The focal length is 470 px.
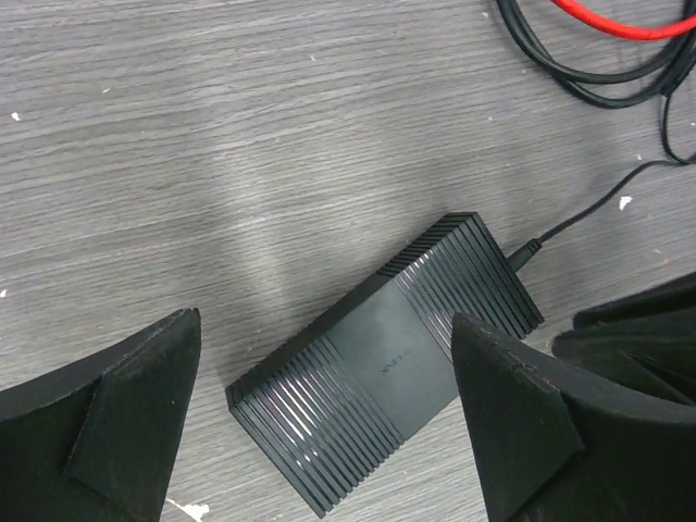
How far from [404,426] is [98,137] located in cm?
18.3

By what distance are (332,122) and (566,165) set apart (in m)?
0.133

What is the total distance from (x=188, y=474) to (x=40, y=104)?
0.172 meters

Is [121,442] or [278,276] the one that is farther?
[278,276]

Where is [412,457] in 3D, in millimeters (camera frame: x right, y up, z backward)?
(33, -101, -241)

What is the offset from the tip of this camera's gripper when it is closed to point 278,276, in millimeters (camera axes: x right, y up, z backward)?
(-25, 11, -69)

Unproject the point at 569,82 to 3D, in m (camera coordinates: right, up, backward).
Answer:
(0.117, 0.095, -0.252)

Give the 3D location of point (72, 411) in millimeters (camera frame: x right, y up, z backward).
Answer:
(-45, -25, -75)

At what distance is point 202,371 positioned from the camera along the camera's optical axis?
21.0cm

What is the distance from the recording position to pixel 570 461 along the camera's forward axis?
77 mm

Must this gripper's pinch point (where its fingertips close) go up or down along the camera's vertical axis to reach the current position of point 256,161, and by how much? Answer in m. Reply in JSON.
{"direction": "up", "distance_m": 0.064}

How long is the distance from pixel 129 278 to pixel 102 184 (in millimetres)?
42

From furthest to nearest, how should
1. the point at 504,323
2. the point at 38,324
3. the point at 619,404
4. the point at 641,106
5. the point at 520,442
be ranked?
the point at 641,106
the point at 504,323
the point at 38,324
the point at 520,442
the point at 619,404

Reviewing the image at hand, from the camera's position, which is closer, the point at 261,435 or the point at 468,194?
the point at 261,435

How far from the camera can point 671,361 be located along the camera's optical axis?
0.185 metres

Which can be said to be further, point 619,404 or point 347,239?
point 347,239

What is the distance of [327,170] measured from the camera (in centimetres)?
22.3

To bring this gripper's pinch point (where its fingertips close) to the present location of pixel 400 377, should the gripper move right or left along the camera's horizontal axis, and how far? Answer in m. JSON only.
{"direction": "right", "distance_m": 0.031}

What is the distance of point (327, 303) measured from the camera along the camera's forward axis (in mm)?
226

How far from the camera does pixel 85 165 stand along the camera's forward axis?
194 millimetres

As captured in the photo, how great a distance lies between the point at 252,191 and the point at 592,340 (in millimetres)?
168

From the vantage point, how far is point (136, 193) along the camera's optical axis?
200 millimetres

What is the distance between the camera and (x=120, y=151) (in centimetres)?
19.7

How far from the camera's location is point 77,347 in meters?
0.196

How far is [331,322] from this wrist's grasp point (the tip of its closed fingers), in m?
0.058

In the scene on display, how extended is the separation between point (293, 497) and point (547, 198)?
0.665ft

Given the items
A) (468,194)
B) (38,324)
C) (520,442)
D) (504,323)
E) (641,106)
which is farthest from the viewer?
(641,106)
